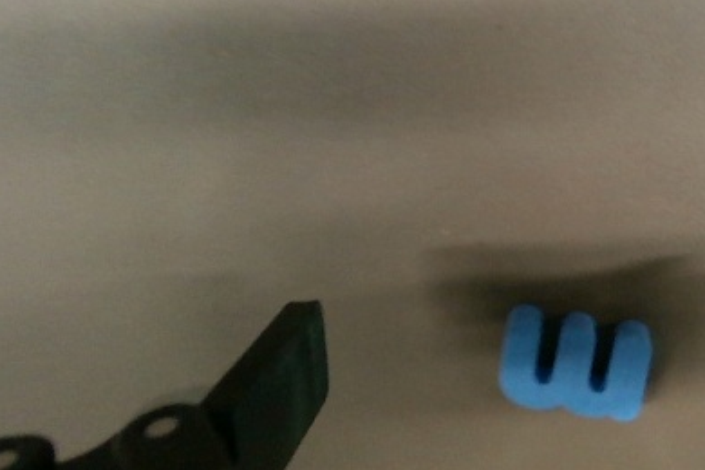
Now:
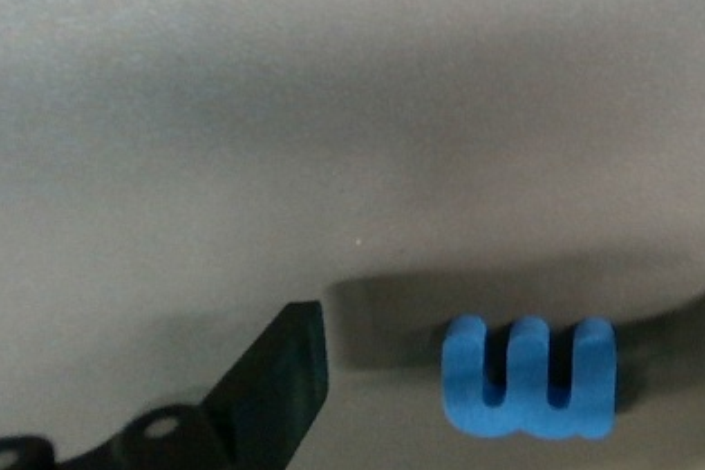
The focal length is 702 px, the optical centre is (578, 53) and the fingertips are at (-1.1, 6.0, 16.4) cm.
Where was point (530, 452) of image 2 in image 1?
[569, 426]
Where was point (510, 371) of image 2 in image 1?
[561, 354]
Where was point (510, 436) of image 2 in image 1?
[553, 410]
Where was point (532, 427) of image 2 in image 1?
[571, 405]
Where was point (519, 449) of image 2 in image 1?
[560, 422]
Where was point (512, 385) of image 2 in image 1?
[559, 366]
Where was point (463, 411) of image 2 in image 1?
[516, 384]
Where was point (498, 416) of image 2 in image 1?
[544, 392]
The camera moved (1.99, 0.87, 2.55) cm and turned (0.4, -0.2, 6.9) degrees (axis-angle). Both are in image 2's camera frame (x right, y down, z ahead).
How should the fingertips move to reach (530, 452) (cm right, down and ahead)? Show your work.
Same point in image 1: (569, 426)
Lens distortion: small
Without the rotation = (569, 426) rotated by (-0.4, 0.2, -6.9) degrees = (617, 431)
Parallax in x = 617 − 530 = 87 px
Pixels from centre = 617 − 578 = 39 px
Depth = (focal length × move right − pixels from centre × move ahead) ÷ parallax = (702 × 1.99 − 39 × 2.55) ÷ 87 = (1396.98 − 99.45) ÷ 87 = 1297.53 ÷ 87 = 14.9 cm
Right of the camera = (x − centre x) × depth ÷ focal length = (530 − 578) × 14.9 ÷ 702 = -1.0 cm
Down from the camera = (y − centre y) × depth ÷ focal length = (452 − 53) × 14.9 ÷ 702 = 8.5 cm
From the fingertips = (right, down, depth) − fingertips = (-1.0, 8.5, 14.9) − (-1.1, 6.0, 16.4) = (0.1, 2.5, -1.5) cm
Between the fingers? no
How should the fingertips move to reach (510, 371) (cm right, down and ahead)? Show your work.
Same point in image 1: (561, 354)
Lens distortion: small
Without the rotation = (561, 354) rotated by (-0.4, 0.2, -6.9) degrees = (600, 360)
Parallax in x = 600 − 510 = 90 px
Pixels from centre = 600 − 578 = 22 px
Depth = (focal length × move right − pixels from centre × move ahead) ÷ parallax = (702 × 1.99 − 22 × 2.55) ÷ 90 = (1396.98 − 56.1) ÷ 90 = 1340.88 ÷ 90 = 14.9 cm
Right of the camera = (x − centre x) × depth ÷ focal length = (510 − 578) × 14.9 ÷ 702 = -1.4 cm
Down from the camera = (y − centre y) × depth ÷ focal length = (371 − 53) × 14.9 ÷ 702 = 6.7 cm
From the fingertips = (right, down, depth) − fingertips = (-1.4, 6.7, 14.9) − (-1.1, 6.0, 16.4) = (-0.3, 0.7, -1.5) cm
Between the fingers? yes
